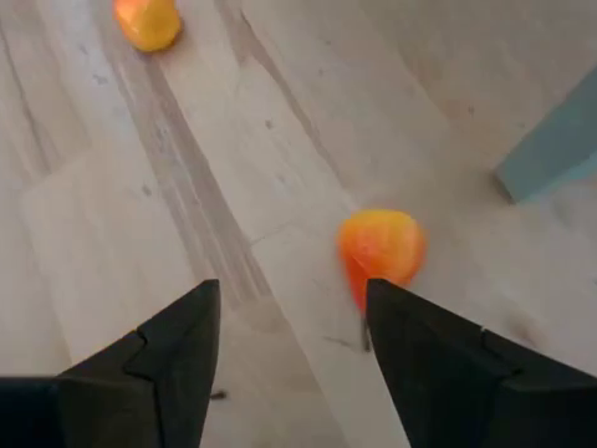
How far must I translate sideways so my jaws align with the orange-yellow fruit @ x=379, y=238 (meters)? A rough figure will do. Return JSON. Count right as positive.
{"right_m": 0.03}
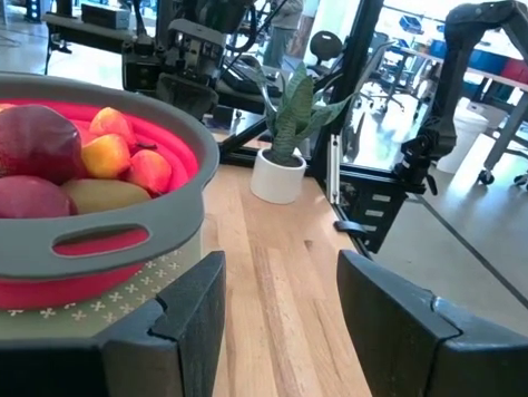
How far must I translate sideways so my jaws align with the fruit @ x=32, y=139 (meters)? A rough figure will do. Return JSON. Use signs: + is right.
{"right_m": -0.12}
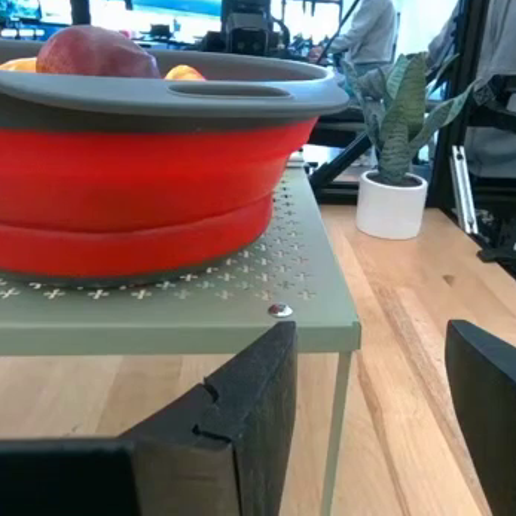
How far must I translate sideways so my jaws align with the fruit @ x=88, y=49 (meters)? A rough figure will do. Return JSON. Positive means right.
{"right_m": -0.10}
